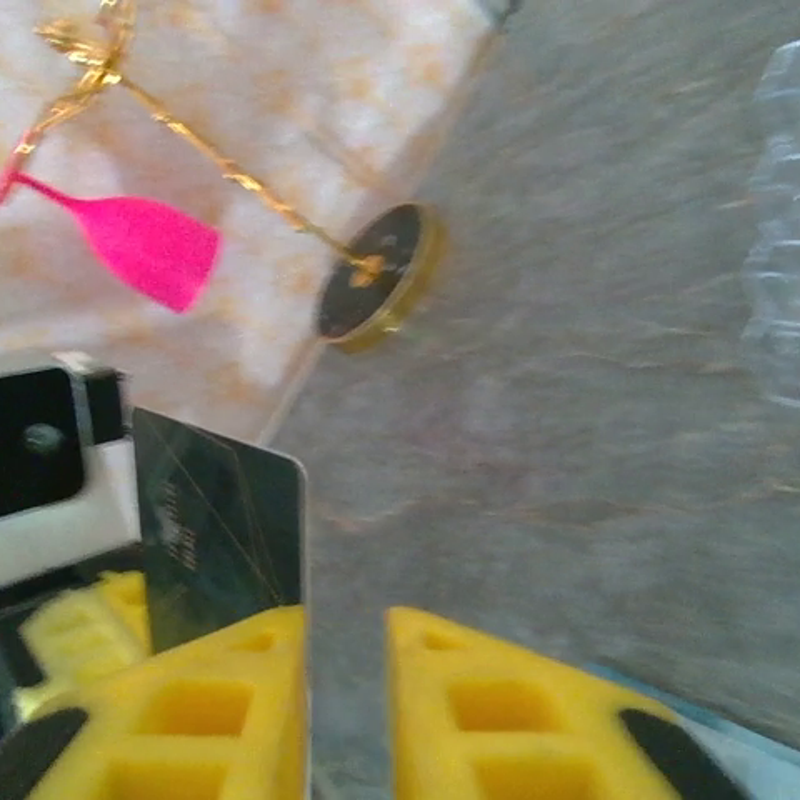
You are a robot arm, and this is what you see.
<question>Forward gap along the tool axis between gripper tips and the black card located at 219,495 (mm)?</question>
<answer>18 millimeters</answer>
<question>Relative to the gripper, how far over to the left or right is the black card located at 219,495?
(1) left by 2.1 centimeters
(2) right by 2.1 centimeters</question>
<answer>1</answer>
